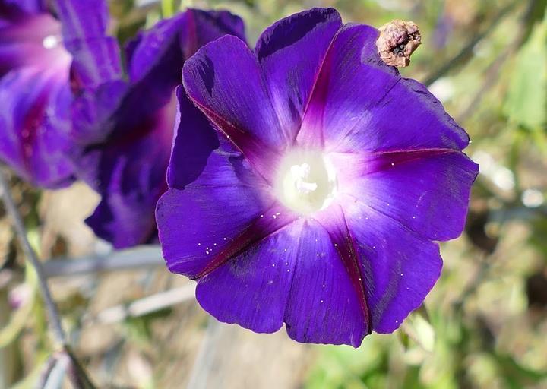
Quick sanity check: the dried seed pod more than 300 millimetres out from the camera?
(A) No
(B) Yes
(A)
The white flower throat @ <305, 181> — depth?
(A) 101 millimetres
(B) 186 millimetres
(B)
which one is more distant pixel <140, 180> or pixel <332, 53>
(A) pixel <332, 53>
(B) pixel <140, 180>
(B)
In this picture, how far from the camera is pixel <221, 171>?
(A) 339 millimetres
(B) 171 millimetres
(B)
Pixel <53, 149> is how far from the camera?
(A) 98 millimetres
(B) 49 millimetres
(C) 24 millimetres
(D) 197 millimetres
(D)
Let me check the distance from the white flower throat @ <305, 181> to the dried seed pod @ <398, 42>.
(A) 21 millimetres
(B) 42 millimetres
(B)
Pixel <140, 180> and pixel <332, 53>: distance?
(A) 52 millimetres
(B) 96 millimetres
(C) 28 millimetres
(A)
